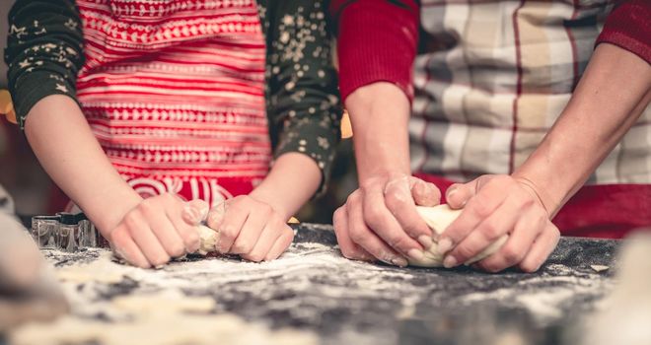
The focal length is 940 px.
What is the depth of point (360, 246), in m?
0.96
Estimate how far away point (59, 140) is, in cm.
100.6
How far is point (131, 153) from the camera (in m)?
1.14
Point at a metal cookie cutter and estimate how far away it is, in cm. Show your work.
Position in the image: (66, 233)
Endpoints: (32, 228), (108, 241)
Apparent span = sqrt((108 - 32)**2 + (241 - 228)**2) = 77 px
Actual span ~ 8.0 cm
Depth = focal length * actual span / apparent span = 940 * 8.0 / 77 = 97.7 cm
